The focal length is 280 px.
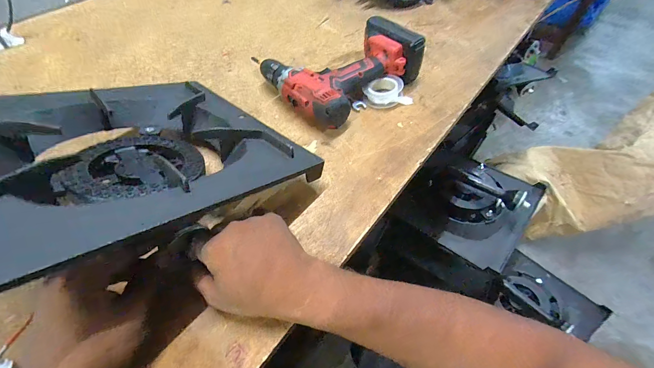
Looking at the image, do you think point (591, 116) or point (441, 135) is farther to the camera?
point (591, 116)

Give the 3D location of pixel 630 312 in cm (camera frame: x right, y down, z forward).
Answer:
(107.1, 45.5, 100.7)

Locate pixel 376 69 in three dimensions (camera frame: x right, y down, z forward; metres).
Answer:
(0.076, -0.174, 0.435)

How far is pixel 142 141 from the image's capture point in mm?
359

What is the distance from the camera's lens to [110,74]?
0.53 metres

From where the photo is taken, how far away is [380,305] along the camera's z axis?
0.797ft

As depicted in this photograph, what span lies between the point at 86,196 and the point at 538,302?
97.1 centimetres

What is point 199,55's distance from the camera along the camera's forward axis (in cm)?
55.7

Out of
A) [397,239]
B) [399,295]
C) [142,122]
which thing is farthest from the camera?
[397,239]

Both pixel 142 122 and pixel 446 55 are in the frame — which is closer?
pixel 142 122

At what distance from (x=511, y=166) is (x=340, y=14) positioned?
2.821ft

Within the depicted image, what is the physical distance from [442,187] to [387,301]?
0.51 metres

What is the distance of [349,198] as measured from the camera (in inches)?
13.62

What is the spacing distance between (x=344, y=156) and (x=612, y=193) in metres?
1.02

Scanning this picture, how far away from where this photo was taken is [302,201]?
35.7 centimetres

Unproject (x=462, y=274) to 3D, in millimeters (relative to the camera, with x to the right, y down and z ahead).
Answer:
(386, 259, 814)

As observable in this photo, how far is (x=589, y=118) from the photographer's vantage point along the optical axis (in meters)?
1.58

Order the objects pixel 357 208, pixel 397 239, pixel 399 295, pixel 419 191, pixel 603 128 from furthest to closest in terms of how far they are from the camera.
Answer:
pixel 603 128 → pixel 397 239 → pixel 419 191 → pixel 357 208 → pixel 399 295

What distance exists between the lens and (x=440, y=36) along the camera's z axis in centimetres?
55.7

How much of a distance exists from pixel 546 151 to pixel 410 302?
1127mm

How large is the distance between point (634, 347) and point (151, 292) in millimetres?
1473

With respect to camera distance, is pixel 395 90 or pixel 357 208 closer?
pixel 357 208

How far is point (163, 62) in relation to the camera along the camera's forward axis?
54.5 centimetres
